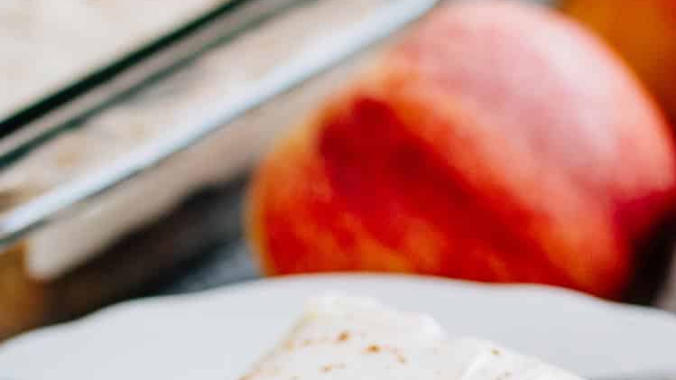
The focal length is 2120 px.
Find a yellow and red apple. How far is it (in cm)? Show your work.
Location: (476, 160)
Opposite edges: (251, 189), (673, 140)
Size in the image = √((673 − 251)² + (189 − 140)²) = 425 px
True size ≈ 7.8 cm
Distance = focal length × true size / size in the image = 2120 × 7.8 / 425 = 38.9 cm
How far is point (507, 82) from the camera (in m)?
0.390
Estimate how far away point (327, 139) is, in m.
0.393
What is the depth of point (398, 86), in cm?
39.0
